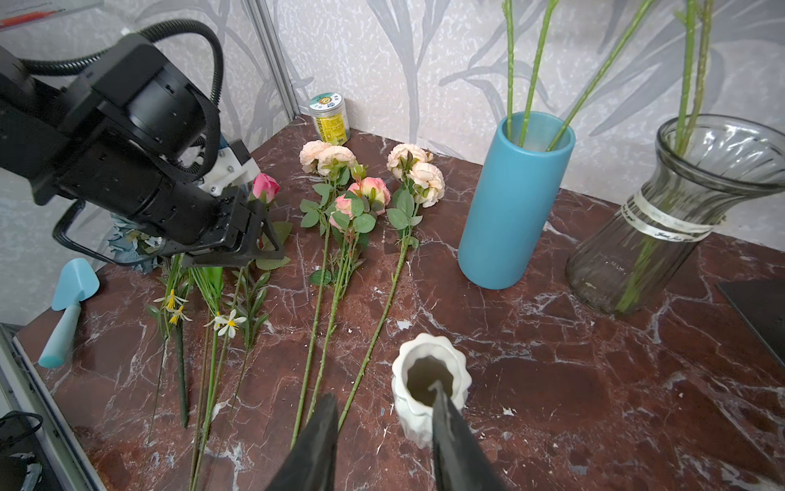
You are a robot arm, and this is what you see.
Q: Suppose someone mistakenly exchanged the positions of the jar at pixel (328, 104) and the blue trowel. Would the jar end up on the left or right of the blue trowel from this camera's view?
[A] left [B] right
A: [A] left
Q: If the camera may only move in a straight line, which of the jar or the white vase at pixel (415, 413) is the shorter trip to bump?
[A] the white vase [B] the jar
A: [A] the white vase
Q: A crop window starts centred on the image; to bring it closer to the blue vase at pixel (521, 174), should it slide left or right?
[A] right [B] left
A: [A] right
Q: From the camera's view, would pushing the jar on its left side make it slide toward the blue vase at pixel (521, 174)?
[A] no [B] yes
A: [B] yes
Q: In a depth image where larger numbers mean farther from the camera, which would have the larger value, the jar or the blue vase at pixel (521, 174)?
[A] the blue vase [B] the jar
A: [B] the jar
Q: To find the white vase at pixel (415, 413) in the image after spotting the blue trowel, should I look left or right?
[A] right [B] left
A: [A] right
